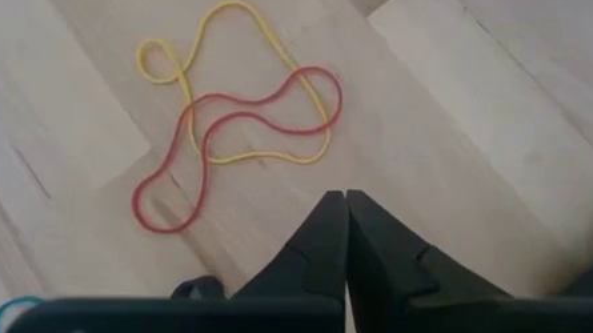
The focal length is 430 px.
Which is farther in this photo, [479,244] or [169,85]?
[169,85]

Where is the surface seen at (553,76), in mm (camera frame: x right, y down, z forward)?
(136, -48, 225)

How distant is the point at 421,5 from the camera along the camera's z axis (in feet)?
0.775

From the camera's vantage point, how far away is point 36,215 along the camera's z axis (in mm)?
255

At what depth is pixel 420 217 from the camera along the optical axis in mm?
229

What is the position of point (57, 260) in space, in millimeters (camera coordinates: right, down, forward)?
(-137, 54, 251)

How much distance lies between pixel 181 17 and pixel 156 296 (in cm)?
16.0

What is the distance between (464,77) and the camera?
23.1cm

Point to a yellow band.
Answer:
[235, 124]

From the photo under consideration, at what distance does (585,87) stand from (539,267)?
0.097 metres

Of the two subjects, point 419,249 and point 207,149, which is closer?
point 419,249

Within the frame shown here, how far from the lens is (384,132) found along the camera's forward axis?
0.234 meters

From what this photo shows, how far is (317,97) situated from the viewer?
0.784 ft

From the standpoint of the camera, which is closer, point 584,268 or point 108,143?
point 584,268

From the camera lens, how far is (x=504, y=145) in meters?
0.226

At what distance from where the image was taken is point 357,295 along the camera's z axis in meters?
0.088

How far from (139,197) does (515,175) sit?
0.204m

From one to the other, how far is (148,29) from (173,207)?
10.6 centimetres
